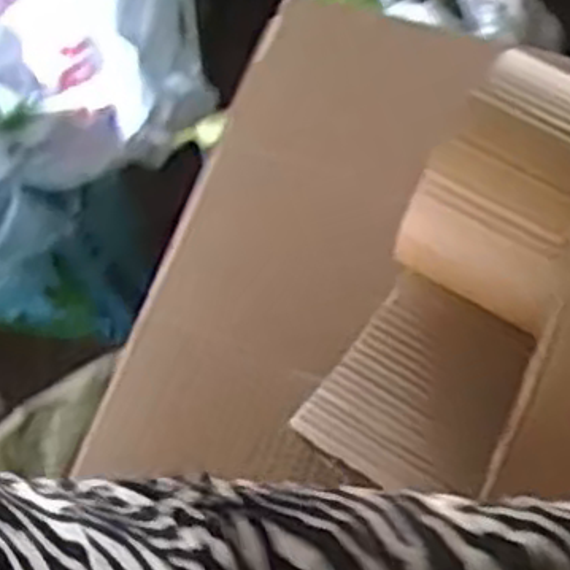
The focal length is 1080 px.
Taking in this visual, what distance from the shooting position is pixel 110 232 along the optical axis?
1.372 metres

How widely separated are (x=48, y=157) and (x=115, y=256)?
20.9 centimetres

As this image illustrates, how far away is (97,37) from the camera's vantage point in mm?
1168

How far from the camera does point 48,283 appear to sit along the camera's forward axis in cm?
132.0

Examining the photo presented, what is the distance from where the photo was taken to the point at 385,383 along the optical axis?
711mm

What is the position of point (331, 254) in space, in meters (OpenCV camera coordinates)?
(0.041, -0.026, 0.950)

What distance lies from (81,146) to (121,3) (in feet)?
0.615

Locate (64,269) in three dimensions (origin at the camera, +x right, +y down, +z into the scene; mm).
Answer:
(-270, -19, 1325)

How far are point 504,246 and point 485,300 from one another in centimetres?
4.7

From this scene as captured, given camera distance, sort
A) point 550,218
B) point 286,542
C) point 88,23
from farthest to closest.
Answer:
point 88,23 > point 550,218 > point 286,542

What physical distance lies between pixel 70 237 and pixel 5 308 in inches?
4.64

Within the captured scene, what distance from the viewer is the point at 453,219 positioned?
654 mm

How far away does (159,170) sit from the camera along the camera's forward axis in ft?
4.427

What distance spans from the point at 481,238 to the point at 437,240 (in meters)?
0.029

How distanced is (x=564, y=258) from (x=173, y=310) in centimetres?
47.0

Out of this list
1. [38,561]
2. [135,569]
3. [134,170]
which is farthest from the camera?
[134,170]

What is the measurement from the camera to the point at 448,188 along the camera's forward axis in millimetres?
651

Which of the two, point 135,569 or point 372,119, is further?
point 372,119

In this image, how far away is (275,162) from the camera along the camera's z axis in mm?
896

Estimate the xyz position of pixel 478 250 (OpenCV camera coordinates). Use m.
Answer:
(0.117, -0.021, 0.651)

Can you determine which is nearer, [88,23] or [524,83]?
[524,83]

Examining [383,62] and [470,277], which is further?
[383,62]

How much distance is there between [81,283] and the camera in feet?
4.433
